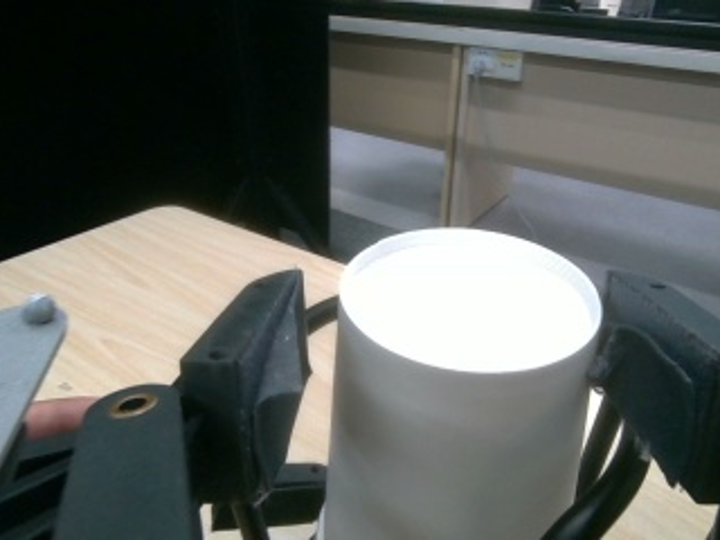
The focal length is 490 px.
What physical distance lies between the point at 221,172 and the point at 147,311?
123.1 cm

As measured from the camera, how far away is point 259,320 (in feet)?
0.266

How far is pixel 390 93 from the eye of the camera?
1671 millimetres

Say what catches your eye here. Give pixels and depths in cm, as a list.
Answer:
- white cup (466,338): 8.0 cm

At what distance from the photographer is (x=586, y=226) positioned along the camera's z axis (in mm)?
1794

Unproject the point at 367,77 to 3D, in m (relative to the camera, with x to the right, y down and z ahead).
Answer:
(0.031, -0.668, 1.700)

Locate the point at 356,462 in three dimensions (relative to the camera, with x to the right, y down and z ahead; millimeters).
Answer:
(0, 35, 88)

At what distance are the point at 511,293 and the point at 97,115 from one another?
4.756 ft

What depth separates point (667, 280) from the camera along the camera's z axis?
1.474 metres

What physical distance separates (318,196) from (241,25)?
484mm

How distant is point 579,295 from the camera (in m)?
0.091

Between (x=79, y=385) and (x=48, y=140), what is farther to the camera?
(x=48, y=140)

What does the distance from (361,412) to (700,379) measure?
0.174 feet

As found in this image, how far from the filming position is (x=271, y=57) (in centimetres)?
133.1

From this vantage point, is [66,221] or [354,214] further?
[354,214]

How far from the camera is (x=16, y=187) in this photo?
1.223 metres

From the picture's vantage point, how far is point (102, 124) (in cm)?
131.9

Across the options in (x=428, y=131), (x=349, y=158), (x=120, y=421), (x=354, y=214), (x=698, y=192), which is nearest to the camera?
(x=120, y=421)
